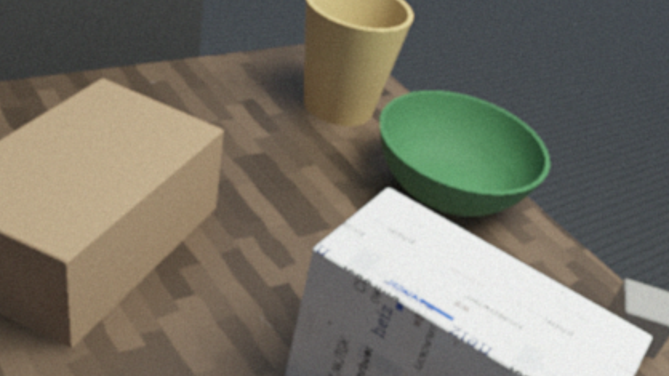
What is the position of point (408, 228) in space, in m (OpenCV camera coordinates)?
(0.039, 0.021, 0.398)

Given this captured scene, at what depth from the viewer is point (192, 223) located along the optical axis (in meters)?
0.510

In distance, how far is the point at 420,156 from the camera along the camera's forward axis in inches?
24.58

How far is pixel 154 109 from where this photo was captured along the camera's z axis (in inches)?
19.75

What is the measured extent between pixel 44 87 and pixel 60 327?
256 mm

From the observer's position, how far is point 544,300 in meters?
0.372

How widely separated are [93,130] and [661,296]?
0.373 meters

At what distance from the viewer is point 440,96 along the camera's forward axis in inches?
24.70

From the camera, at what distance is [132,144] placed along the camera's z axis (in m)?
0.469

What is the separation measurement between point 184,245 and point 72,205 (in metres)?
0.098

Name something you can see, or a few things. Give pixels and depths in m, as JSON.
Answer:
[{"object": "bowl", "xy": [461, 152], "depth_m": 0.634}, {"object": "box", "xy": [71, 208], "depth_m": 0.416}]

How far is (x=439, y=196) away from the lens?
539 millimetres

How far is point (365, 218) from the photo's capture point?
397 millimetres

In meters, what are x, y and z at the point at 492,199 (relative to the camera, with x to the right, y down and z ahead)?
(0.110, 0.008, 0.533)
